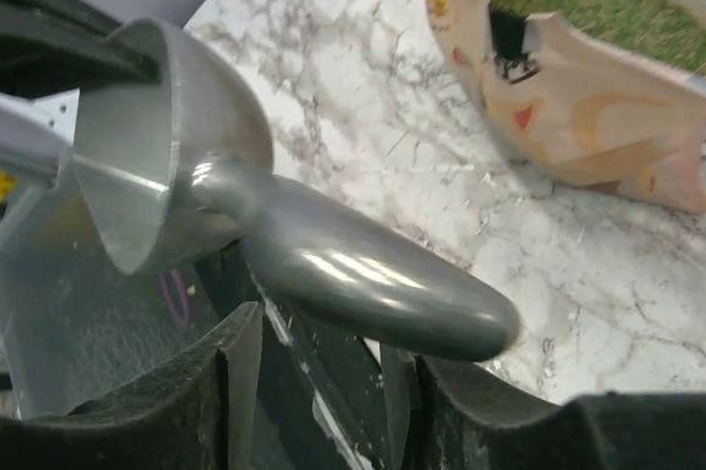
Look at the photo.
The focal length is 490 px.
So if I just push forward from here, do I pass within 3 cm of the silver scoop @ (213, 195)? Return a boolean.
False
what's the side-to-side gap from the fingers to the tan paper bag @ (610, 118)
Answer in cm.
Right: 14.8 cm.
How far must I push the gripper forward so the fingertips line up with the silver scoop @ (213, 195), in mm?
About 6 mm.
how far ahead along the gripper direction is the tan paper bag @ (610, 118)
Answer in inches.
About 5.1 in.
